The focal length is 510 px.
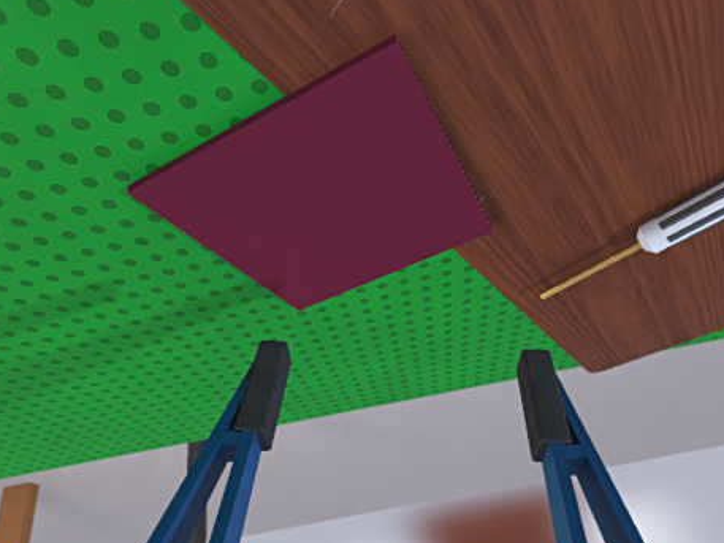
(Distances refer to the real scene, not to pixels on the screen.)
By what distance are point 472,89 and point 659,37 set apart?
5.4 cm

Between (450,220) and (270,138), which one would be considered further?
(450,220)

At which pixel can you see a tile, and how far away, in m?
(325, 184), 0.172 m

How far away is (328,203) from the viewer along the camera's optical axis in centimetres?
17.9

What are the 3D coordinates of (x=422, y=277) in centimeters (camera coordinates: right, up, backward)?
(2.8, -0.3, -23.3)

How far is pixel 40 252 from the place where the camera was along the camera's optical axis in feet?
0.61

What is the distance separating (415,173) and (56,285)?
144 mm

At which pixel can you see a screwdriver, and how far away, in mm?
(702, 209), 199 mm

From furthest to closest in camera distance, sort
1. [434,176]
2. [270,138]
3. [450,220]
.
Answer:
1. [450,220]
2. [434,176]
3. [270,138]

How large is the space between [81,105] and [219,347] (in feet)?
0.47

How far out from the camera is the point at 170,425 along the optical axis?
0.34 m

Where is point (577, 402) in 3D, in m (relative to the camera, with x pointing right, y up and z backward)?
(1.086, -0.664, -2.487)

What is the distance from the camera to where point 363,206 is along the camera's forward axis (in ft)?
0.60

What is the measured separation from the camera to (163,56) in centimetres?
13.5

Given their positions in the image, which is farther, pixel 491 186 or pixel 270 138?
pixel 491 186

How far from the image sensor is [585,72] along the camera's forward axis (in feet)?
0.50

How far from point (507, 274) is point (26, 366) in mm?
233

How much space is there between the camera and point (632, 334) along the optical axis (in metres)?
0.32

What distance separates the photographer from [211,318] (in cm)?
23.8
